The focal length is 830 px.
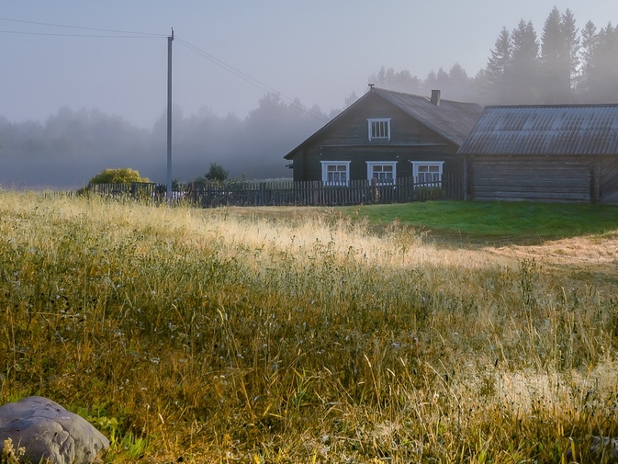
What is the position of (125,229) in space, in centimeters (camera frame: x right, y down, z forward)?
(-297, -4, 1421)

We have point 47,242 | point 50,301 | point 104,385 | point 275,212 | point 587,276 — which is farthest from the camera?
point 275,212

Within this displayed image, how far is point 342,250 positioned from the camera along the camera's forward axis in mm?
13314

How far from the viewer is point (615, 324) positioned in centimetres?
853

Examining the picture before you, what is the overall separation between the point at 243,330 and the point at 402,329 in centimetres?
151

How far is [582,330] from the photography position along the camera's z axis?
7.18 m

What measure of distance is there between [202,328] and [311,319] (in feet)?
3.35

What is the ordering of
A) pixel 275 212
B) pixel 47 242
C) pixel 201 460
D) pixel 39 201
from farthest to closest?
pixel 275 212
pixel 39 201
pixel 47 242
pixel 201 460

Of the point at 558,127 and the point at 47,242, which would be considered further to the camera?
the point at 558,127

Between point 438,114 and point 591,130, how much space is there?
12.2 metres

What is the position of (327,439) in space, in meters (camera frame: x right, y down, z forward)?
(0.12, 1.30, 5.19)

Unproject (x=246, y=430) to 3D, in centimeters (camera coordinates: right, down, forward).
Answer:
(-41, 133, 564)

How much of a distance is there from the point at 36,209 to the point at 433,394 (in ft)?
34.7

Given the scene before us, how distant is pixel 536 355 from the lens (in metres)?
6.88

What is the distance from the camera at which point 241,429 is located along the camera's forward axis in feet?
18.3

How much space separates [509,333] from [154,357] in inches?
125

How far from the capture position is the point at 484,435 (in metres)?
5.00

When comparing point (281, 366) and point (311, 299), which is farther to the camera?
point (311, 299)

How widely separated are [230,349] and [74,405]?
152 cm

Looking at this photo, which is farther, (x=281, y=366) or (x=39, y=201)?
(x=39, y=201)

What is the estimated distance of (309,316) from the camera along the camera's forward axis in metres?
8.09

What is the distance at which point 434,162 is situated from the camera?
39295 millimetres

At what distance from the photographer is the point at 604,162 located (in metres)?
30.7
